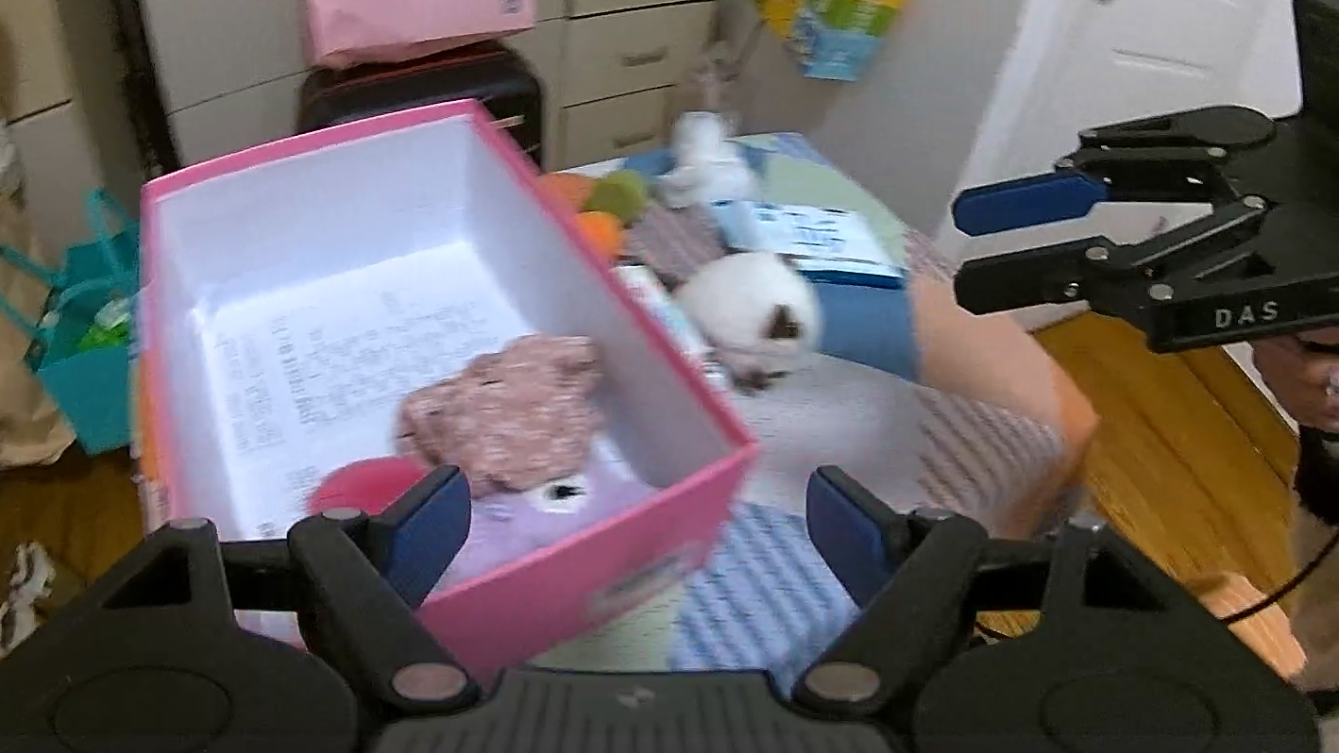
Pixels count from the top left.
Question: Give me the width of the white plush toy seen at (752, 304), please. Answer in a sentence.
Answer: The true width of the white plush toy seen at (752, 304) is 6.4 centimeters.

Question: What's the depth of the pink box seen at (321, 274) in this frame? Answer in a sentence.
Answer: From where the picture was taken, the pink box seen at (321, 274) is about 42.4 centimeters away.

